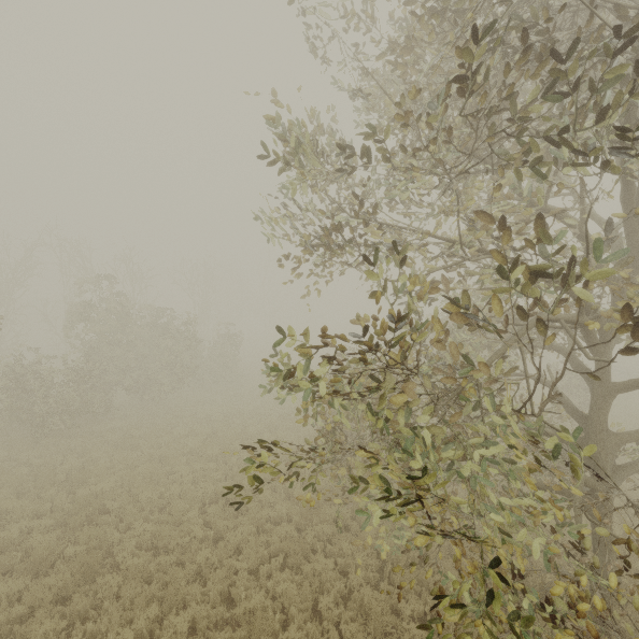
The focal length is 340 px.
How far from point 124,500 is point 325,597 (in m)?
7.42

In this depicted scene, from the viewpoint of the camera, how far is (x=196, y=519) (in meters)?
10.1

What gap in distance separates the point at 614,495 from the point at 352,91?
6331 millimetres

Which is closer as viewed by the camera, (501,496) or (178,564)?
(501,496)

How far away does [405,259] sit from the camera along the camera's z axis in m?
3.63

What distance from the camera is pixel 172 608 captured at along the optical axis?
7.45 metres

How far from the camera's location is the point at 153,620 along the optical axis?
731cm

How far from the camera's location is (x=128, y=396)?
20.7m

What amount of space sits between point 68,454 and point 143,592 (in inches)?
378

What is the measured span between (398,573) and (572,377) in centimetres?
1697

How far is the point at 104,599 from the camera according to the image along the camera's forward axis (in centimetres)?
776

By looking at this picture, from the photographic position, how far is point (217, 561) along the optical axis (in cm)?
874

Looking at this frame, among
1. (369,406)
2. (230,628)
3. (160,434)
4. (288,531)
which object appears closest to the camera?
(369,406)

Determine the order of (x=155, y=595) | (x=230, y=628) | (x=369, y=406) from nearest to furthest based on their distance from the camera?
(x=369, y=406)
(x=230, y=628)
(x=155, y=595)

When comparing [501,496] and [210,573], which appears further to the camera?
[210,573]

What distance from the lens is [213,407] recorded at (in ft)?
67.4

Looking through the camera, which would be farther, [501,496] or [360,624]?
[360,624]

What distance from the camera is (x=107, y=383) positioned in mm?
18713

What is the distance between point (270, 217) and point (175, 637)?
8392mm

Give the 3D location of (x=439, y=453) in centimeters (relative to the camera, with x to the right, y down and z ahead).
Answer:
(154, 172, 440)

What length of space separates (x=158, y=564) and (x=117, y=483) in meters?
4.54

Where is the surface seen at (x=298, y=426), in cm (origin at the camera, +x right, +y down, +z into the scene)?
(-113, 576, 1831)

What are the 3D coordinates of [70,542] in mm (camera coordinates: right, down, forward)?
(-7107, 6373, 9545)
